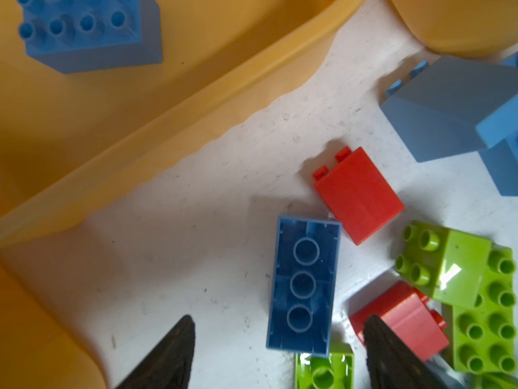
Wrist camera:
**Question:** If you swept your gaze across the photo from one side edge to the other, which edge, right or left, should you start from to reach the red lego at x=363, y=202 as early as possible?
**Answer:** right

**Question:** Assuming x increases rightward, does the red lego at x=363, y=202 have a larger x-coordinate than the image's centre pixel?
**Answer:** yes

